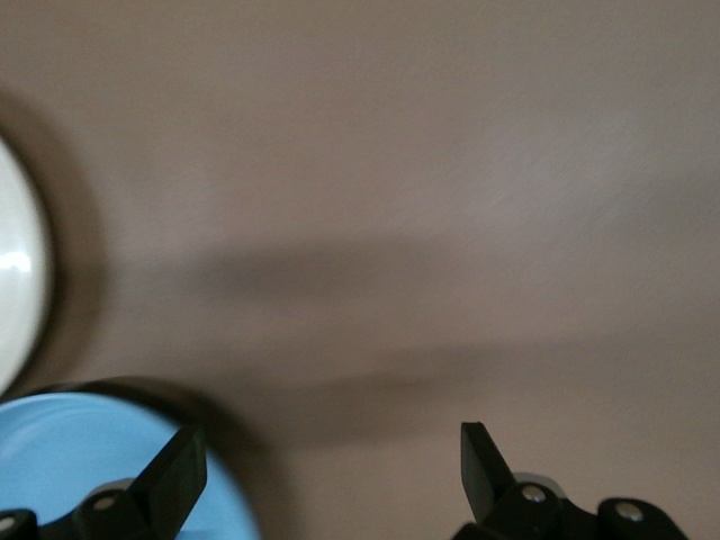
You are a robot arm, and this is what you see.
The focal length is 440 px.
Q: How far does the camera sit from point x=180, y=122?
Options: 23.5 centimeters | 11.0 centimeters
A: 23.5 centimeters
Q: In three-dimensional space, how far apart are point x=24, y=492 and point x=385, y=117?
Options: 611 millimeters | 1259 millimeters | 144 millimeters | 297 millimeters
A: 297 millimeters
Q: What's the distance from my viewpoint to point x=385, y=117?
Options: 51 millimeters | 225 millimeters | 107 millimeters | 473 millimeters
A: 225 millimeters
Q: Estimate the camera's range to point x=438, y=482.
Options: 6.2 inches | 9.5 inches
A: 9.5 inches
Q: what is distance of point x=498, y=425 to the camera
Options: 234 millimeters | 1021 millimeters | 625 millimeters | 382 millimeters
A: 234 millimeters
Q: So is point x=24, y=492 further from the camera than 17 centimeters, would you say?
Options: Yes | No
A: Yes
